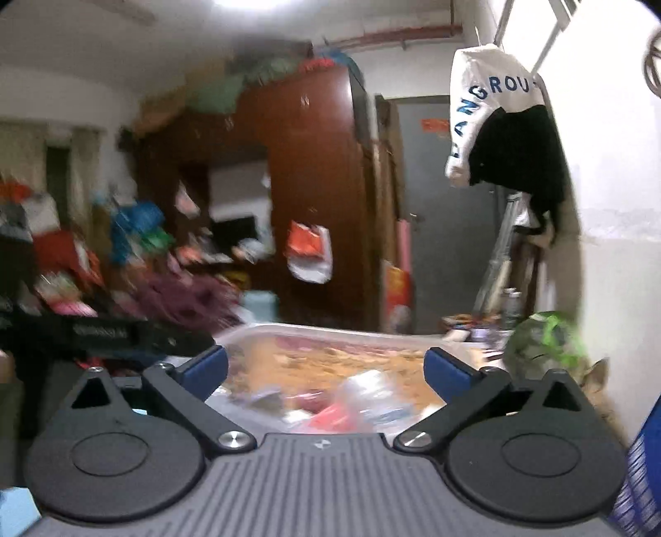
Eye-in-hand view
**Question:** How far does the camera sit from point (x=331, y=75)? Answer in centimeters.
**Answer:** Point (x=331, y=75) sits about 214.9 centimeters away.

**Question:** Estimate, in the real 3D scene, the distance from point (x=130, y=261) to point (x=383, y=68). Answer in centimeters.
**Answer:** Around 315.8 centimeters.

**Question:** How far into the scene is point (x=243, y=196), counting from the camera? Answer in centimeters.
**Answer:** That's 309.5 centimeters.

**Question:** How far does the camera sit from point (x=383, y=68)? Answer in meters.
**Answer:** About 2.475 meters from the camera.

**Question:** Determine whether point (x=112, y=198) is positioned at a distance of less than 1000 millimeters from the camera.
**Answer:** No

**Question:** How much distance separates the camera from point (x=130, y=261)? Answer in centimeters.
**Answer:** 266.4 centimeters from the camera.

